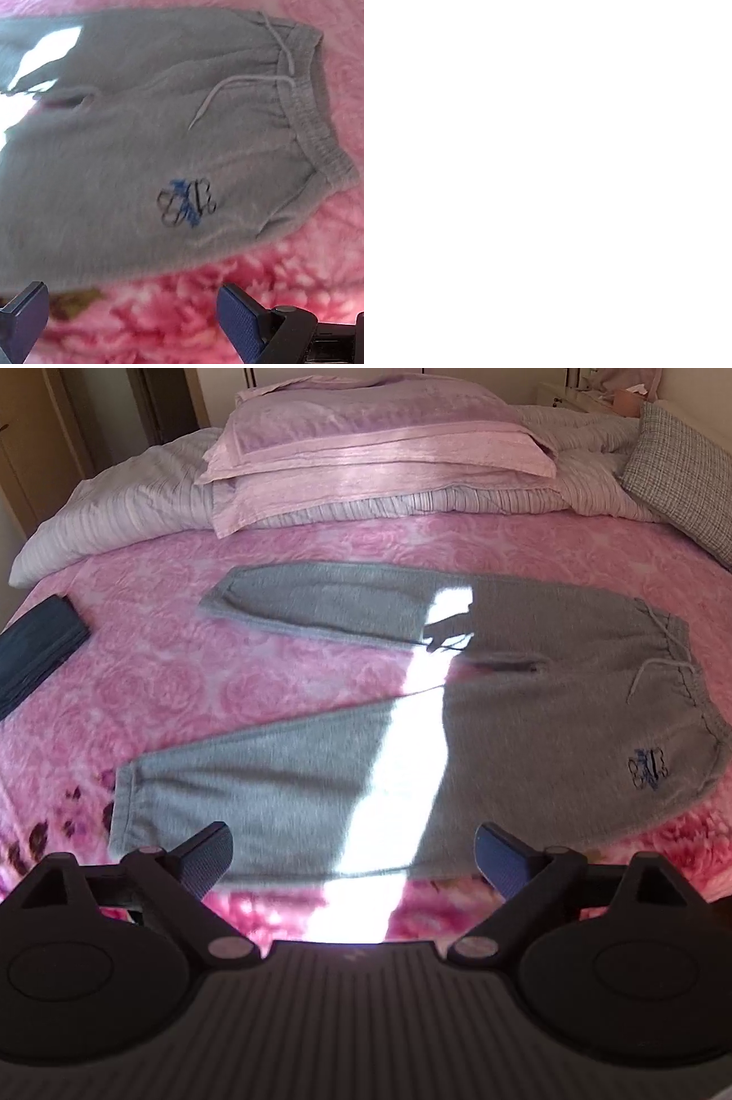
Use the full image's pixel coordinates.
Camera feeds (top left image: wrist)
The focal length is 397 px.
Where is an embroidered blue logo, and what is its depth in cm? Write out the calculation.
Position in the image: (187, 205)
Edges: (161, 209), (211, 196)
Size in pixels = sqrt((211 - 161)^2 + (209 - 196)^2) = 52 px
True size ≈ 5.8 cm
Depth = focal length * true size / size in pixels = 397 * 5.8 / 52 = 44.3 cm
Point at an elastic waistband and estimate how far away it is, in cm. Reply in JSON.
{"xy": [320, 116], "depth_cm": 47.1}
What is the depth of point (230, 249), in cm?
41.2
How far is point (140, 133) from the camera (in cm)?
49.1
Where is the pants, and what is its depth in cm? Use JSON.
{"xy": [135, 136], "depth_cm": 48.9}
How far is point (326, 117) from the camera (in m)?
0.474
